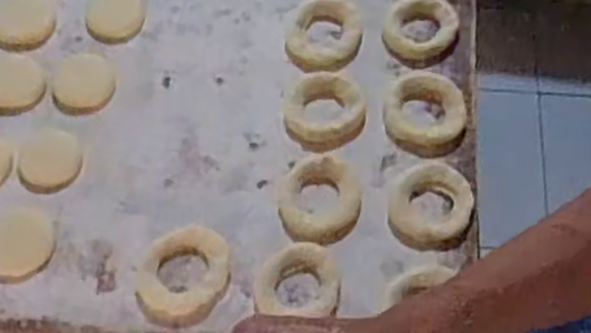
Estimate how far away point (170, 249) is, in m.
0.550
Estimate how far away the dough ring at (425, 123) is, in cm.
61.1
